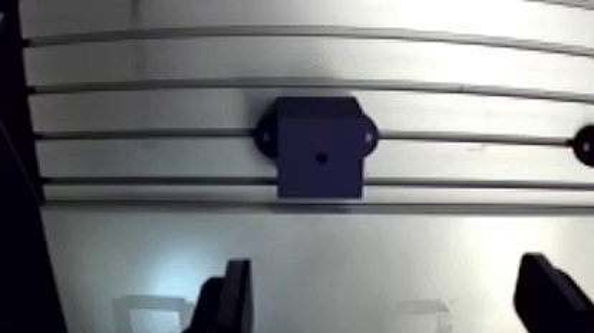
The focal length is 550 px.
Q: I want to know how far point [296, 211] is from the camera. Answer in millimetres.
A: approximately 554 mm
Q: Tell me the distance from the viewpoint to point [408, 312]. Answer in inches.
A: approximately 24 in
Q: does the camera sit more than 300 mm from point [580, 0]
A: yes
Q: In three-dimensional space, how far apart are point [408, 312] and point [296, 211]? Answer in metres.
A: approximately 0.18 m
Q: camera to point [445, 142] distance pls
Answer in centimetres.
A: approximately 54 cm
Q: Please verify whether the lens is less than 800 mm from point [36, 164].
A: yes
